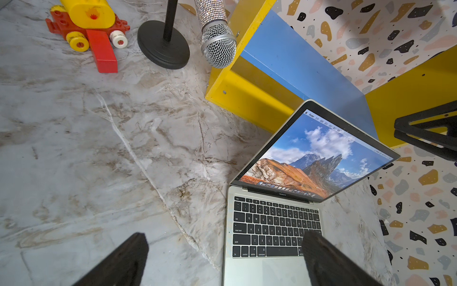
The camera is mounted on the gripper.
How far sideways must you move the gripper to be aligned with the laptop lid at <317, 153>?
=> Right 6.4in.
Question for the scene: gripper goes 10in ahead in its facing direction — is the laptop lid at <317, 153> still beyond it?
=> Nope.
